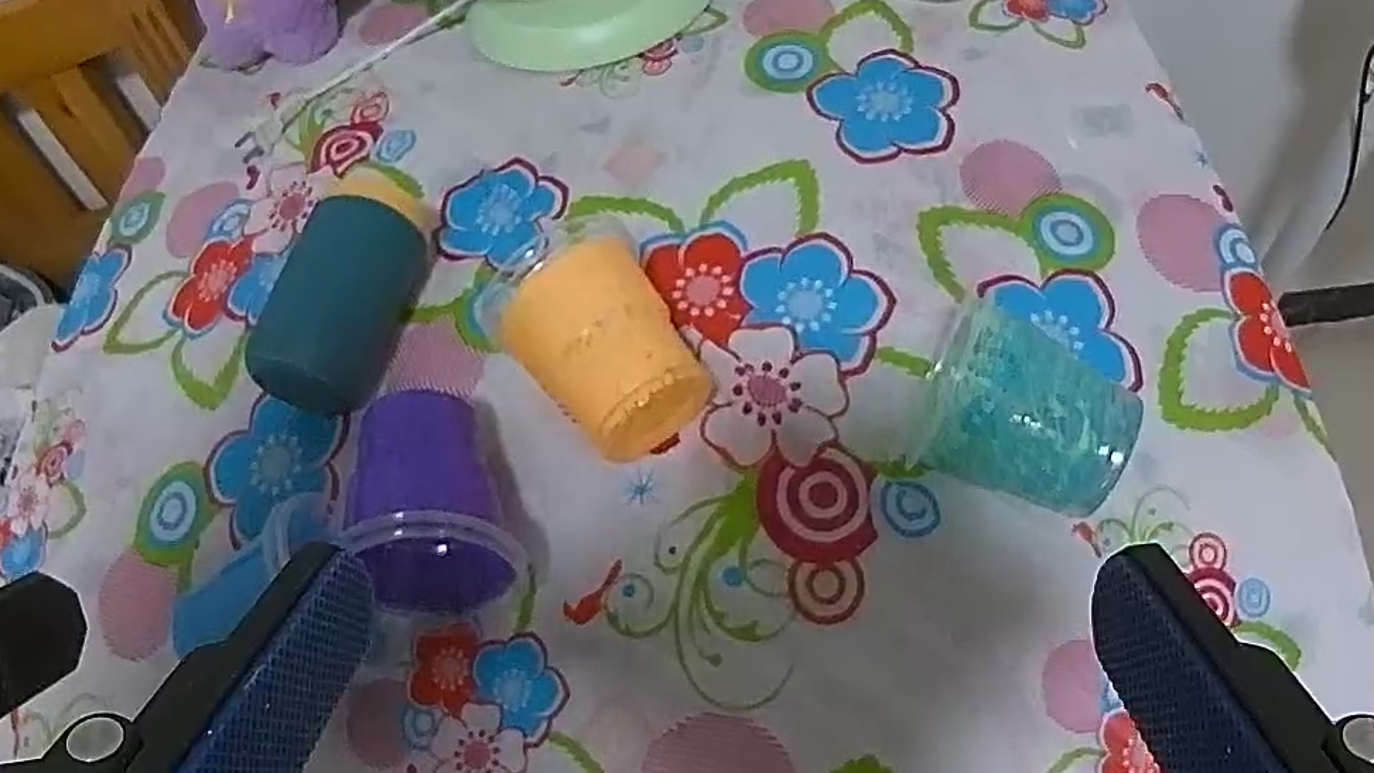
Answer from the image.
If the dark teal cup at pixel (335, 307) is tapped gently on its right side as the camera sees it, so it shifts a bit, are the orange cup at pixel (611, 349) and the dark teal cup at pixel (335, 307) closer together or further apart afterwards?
Further apart.
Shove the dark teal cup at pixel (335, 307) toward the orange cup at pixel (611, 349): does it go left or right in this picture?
Right.
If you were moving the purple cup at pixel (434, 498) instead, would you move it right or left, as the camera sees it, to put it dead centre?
Right.
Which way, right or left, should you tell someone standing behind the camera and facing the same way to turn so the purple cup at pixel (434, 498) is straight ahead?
Left.
